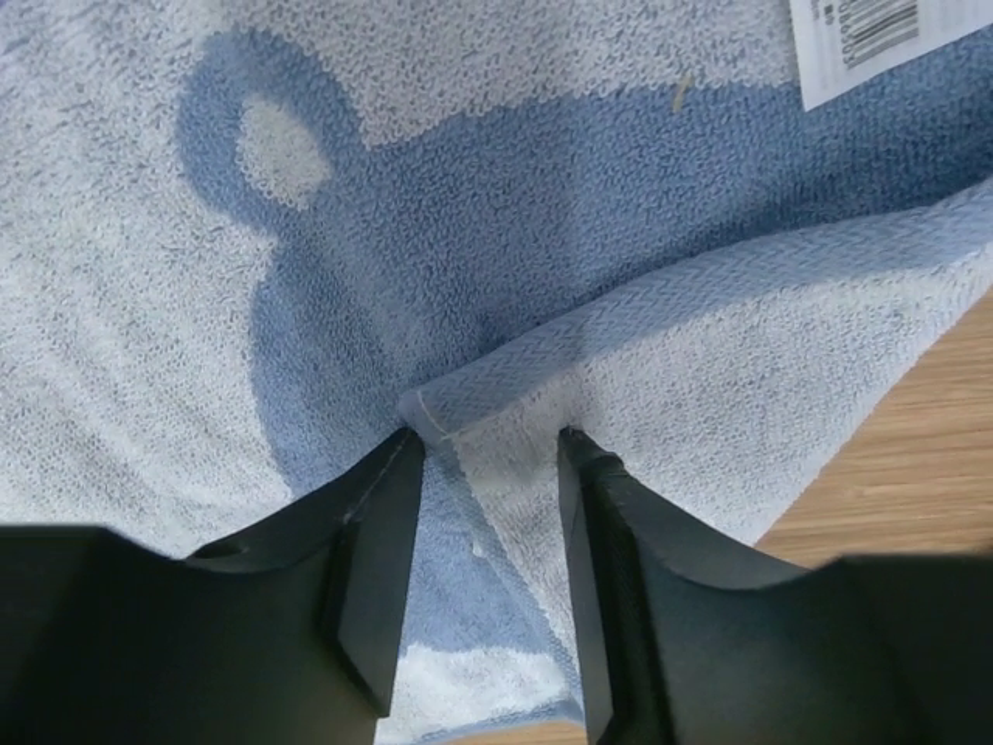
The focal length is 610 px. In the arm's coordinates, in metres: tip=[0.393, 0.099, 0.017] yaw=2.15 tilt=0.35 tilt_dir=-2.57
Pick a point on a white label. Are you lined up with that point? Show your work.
White label: at (869, 39)
Going straight down, the gripper lands at: (487, 445)
Offset right in the image ~ 0.065 m
Offset up in the image ~ 0.089 m
Image right, in the arm's axes = (cos(yaw), sin(yaw)) = (cos(2.15), sin(2.15)) = (-0.547, 0.837)
Image up, in the arm's axes = (-sin(yaw), cos(yaw)) = (-0.837, -0.547)
Move = offset right * image right + offset up * image up = 0.065 * (-0.547, 0.837) + 0.089 * (-0.837, -0.547) = (-0.110, 0.006) m
New position = tip + move = (0.393, 0.099) + (-0.110, 0.006) = (0.283, 0.105) m
Length of the move = sqrt((-0.110)**2 + 0.006**2) = 0.110 m
Lined up (within 0.02 m)? 0.110 >= 0.02, so no
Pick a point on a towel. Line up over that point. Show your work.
Towel: at (141, 309)
Going straight down, the gripper lands at: (487, 445)
Offset right in the image ~ -0.075 m
Offset up in the image ~ 0.036 m
Image right, in the arm's axes = (cos(yaw), sin(yaw)) = (cos(2.15), sin(2.15)) = (-0.547, 0.837)
Image up, in the arm's axes = (-sin(yaw), cos(yaw)) = (-0.837, -0.547)
Move = offset right * image right + offset up * image up = -0.075 * (-0.547, 0.837) + 0.036 * (-0.837, -0.547) = (0.011, -0.082) m
New position = tip + move = (0.393, 0.099) + (0.011, -0.082) = (0.404, 0.017) m
Length of the move = sqrt(0.011**2 + (-0.082)**2) = 0.083 m
Already lined up (within 0.02 m)? 0.083 >= 0.02, so no
